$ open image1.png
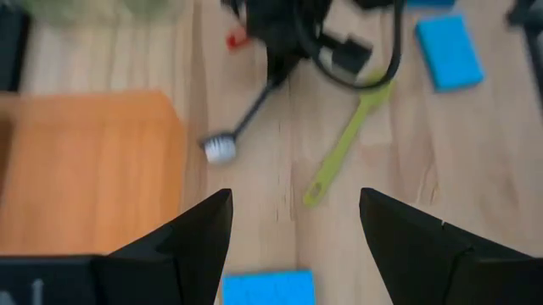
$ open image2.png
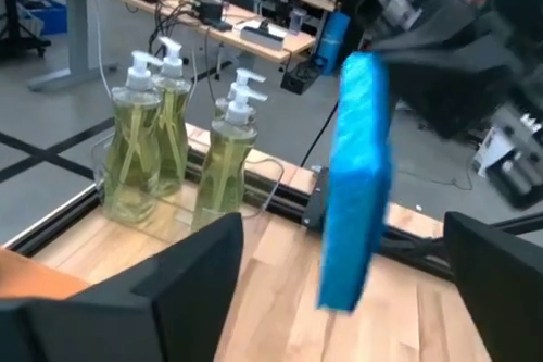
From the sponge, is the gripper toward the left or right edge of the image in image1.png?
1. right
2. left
2
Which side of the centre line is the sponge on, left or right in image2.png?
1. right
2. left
1
